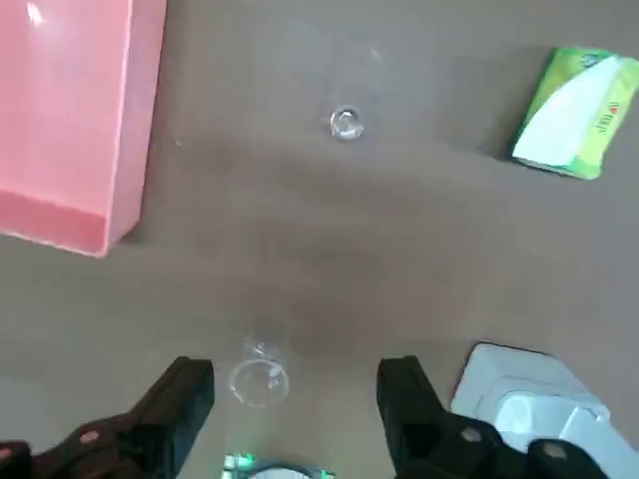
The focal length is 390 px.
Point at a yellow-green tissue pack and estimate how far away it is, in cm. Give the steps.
Location: (582, 100)
Edge pixels: (536, 93), (617, 127)
Span in the image = sqrt((617 - 536)^2 + (127 - 93)^2) = 88 px
Physical span ≈ 9.5 cm
Depth = focal length * physical span / span in the image = 390 * 9.5 / 88 = 42.1 cm
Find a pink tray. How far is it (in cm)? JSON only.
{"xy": [81, 59], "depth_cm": 47.2}
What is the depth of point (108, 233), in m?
0.44
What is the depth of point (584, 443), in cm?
50.0
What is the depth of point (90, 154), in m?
0.51
